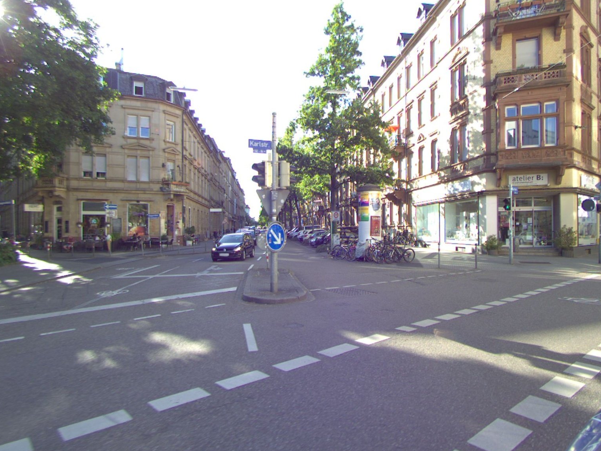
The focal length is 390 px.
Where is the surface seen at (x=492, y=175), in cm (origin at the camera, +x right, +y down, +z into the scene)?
(1056, -265, 2183)

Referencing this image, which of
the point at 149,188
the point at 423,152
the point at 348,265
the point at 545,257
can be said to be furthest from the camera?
the point at 149,188

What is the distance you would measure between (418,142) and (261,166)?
84.2 feet

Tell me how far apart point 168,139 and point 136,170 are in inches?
154

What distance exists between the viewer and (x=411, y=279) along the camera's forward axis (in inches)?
474

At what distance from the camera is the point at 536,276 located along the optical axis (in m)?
12.6

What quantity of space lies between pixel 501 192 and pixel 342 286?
15465 millimetres

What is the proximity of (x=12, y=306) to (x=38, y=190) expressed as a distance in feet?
87.7

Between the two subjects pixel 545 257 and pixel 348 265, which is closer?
pixel 348 265

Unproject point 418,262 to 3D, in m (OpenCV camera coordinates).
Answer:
(5.63, 1.69, 19.01)

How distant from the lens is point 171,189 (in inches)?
1314

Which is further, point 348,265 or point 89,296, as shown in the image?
point 348,265

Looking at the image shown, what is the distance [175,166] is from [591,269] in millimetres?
30967

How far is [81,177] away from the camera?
103 feet

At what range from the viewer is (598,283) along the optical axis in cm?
1084

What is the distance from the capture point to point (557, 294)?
9.09 meters

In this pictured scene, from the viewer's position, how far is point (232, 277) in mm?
12641

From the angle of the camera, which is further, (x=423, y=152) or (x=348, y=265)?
(x=423, y=152)

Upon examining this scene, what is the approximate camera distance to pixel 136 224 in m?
37.9

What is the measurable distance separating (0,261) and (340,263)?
15.3 m

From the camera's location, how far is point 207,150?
180ft

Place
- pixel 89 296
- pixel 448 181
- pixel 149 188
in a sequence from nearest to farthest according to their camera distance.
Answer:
pixel 89 296, pixel 448 181, pixel 149 188

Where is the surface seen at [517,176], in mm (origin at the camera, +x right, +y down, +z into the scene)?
(11614, -2530, 21337)
